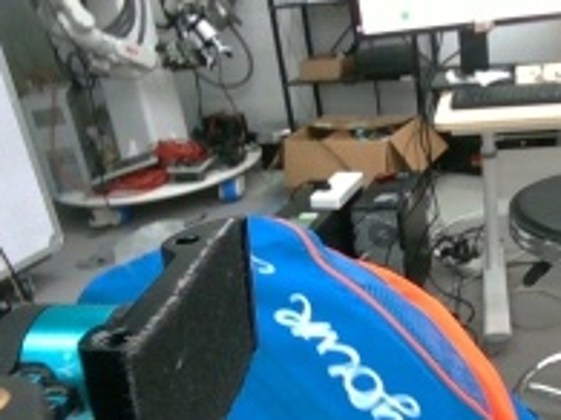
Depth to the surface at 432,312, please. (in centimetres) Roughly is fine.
It's about 20 centimetres away.
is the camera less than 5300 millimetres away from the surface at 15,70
Yes.
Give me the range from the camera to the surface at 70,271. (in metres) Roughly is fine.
Somewhere near 2.61 metres.
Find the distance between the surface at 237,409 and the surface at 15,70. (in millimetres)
3336 millimetres
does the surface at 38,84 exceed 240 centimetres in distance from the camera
Yes.
